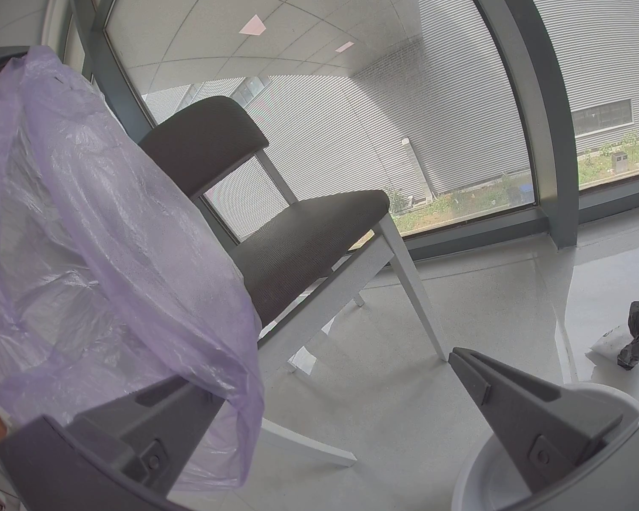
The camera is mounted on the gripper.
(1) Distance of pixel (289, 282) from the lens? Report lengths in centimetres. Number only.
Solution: 22.8
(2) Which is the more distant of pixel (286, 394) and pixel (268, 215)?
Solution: pixel (268, 215)
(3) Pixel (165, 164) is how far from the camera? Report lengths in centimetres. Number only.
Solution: 43.4
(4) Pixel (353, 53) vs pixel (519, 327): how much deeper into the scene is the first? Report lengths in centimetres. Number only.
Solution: 10.6
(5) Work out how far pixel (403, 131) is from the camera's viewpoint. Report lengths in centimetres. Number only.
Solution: 57.2
